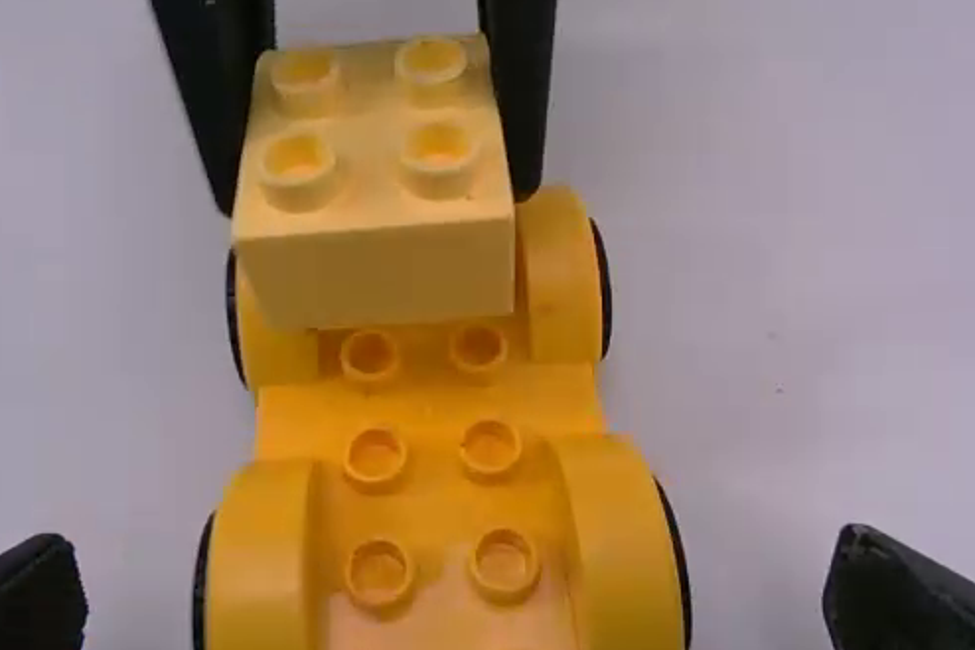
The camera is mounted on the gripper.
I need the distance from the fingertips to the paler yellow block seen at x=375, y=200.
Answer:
Approximately 1.8 inches.
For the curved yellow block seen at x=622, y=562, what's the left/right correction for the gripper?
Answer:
Right: 0.8 inches.
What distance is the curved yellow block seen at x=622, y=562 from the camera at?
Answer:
Approximately 3.5 inches.
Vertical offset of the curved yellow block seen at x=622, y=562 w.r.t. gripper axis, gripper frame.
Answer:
Up: 0.2 inches.
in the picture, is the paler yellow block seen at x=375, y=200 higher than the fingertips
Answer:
Yes.
